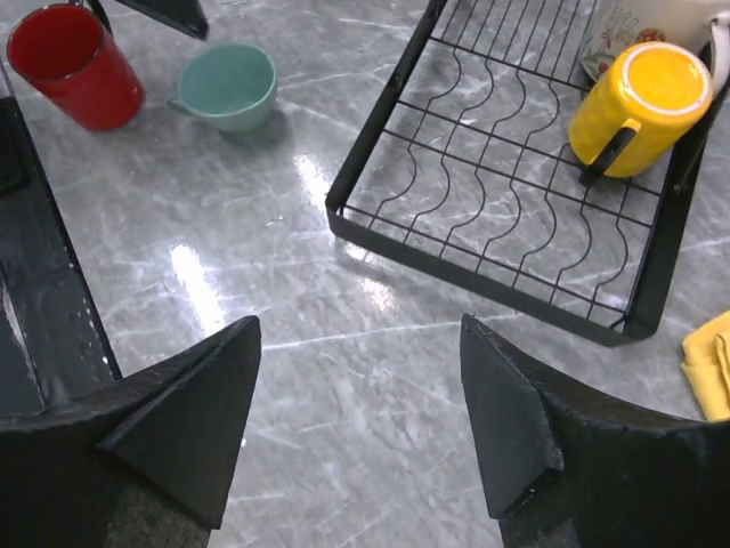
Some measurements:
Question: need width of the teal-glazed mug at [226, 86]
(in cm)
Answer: about 9.2 centimeters

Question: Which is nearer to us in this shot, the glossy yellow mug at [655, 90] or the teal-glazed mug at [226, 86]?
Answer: the glossy yellow mug

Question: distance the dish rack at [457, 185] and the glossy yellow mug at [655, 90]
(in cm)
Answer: about 18.1 centimeters

